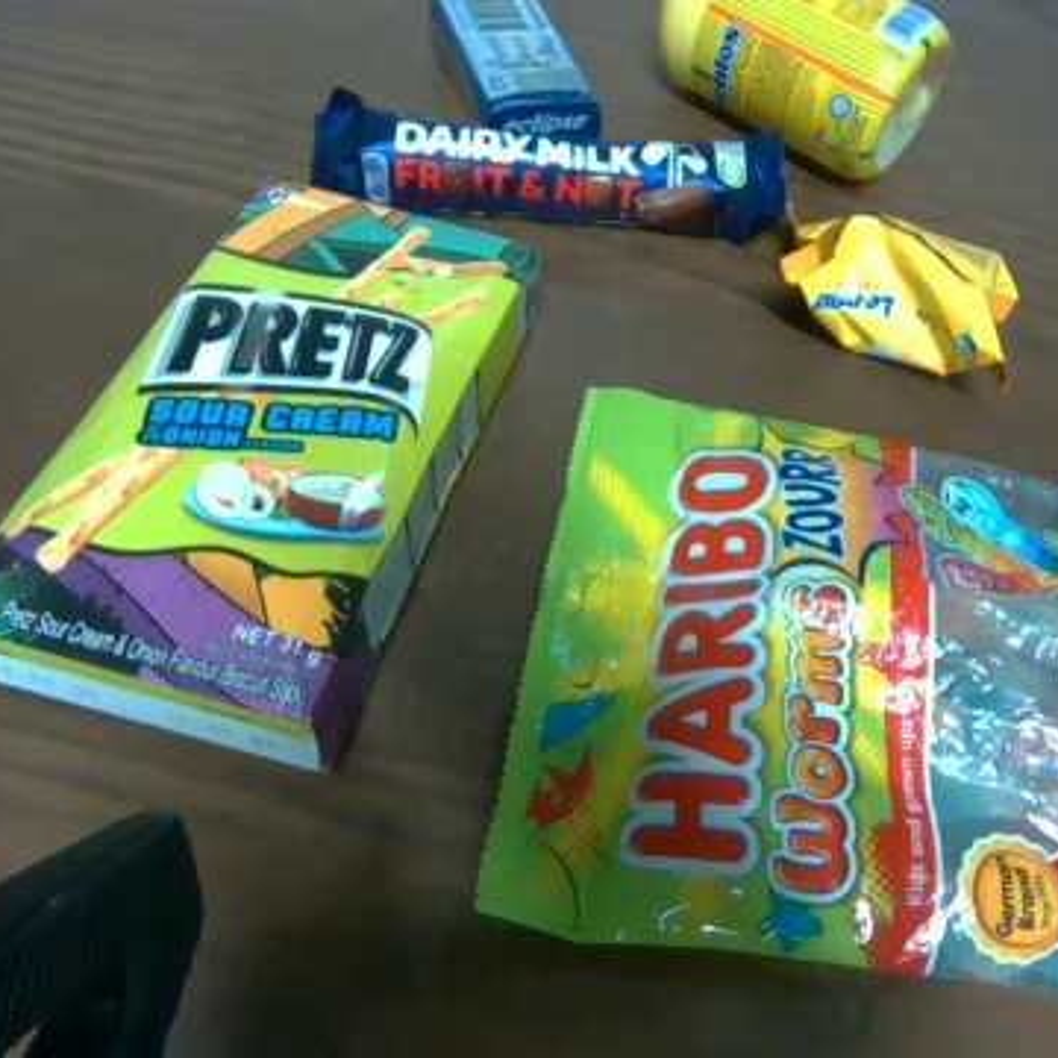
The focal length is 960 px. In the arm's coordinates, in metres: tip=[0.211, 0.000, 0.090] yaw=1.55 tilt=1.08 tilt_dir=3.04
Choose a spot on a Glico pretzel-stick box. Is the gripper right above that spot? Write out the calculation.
Glico pretzel-stick box: pixel (180, 592)
Spot straight below the gripper: (538, 1028)
Error right in the picture ≈ -0.076 m
Error up in the picture ≈ 0.069 m
Picture right, in the arm's axes = (cos(yaw), sin(yaw)) = (cos(1.55), sin(1.55)) = (0.021, 1.000)
Picture up, in the arm's axes = (-sin(yaw), cos(yaw)) = (-1.000, 0.021)
Move = error right * picture right + error up * picture up = -0.076 * (0.021, 1.000) + 0.069 * (-1.000, 0.021) = (-0.071, -0.075) m
Goal = tip + move = (0.211, 0.000) + (-0.071, -0.075) = (0.140, -0.075) m
Distance to move = sqrt((-0.071)^2 + (-0.075)^2) = 0.103 m
Lined up (within 0.02 m)? 0.103 >= 0.02, so no
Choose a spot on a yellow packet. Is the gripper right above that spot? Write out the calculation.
Yellow packet: pixel (909, 292)
Spot straight below the gripper: (538, 1028)
Error right in the picture ≈ 0.094 m
Error up in the picture ≈ 0.189 m
Picture right, in the arm's axes = (cos(yaw), sin(yaw)) = (cos(1.55), sin(1.55)) = (0.021, 1.000)
Picture up, in the arm's axes = (-sin(yaw), cos(yaw)) = (-1.000, 0.021)
Move = error right * picture right + error up * picture up = 0.094 * (0.021, 1.000) + 0.189 * (-1.000, 0.021) = (-0.187, 0.098) m
Goal = tip + move = (0.211, 0.000) + (-0.187, 0.098) = (0.024, 0.098) m
Distance to move = sqrt((-0.187)^2 + 0.098^2) = 0.211 m
Lined up (within 0.02 m)? 0.211 >= 0.02, so no
